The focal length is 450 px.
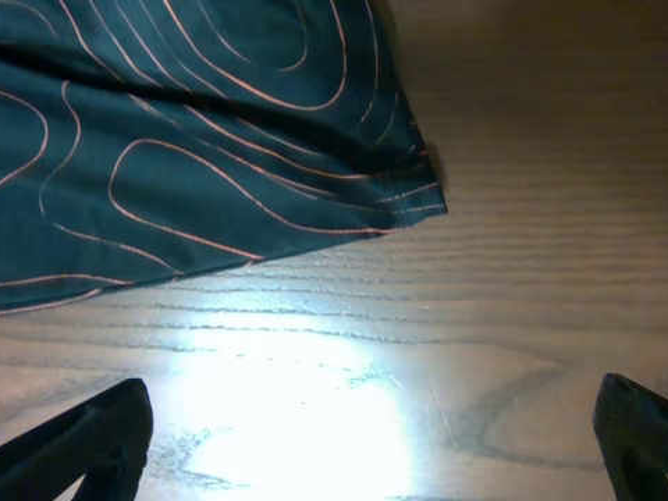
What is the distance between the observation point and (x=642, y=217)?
0.611 ft

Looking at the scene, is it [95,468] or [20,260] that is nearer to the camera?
[95,468]

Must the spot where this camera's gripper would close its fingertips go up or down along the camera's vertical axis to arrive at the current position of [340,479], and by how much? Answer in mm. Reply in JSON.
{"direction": "down", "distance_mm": 74}

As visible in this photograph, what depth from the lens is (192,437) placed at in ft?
0.700

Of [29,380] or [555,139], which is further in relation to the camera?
[29,380]

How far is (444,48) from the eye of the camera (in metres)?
0.181

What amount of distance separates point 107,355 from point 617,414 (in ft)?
0.657

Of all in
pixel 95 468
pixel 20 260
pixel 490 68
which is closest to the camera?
pixel 95 468

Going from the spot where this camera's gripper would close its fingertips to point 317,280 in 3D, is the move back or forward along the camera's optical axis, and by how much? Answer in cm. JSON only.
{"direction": "forward", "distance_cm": 10.4}

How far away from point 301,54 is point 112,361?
0.157m

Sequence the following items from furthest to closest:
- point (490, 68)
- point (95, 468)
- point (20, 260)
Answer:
point (20, 260), point (490, 68), point (95, 468)

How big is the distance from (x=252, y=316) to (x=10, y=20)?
0.499 ft

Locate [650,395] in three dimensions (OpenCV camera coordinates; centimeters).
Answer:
(5.6, 2.6, 7.6)

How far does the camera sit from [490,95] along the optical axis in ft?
0.598

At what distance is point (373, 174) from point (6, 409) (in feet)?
0.645

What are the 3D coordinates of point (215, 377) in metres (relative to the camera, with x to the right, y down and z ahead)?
(-0.053, 0.057, 0.208)

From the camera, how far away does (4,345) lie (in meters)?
0.210

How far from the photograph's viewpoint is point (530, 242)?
191mm

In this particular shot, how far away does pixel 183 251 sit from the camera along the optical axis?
198 mm

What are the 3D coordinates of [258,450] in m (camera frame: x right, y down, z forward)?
(-0.035, 0.093, 0.213)

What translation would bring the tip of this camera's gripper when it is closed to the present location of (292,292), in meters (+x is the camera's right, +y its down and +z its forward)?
(-0.025, -0.016, 0.105)

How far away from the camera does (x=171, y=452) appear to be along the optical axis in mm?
215

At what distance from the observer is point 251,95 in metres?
0.187

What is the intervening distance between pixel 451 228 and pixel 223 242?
0.322 ft

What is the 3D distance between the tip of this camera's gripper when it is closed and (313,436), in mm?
128

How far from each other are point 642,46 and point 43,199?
25.8 centimetres

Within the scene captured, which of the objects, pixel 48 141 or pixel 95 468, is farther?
pixel 48 141
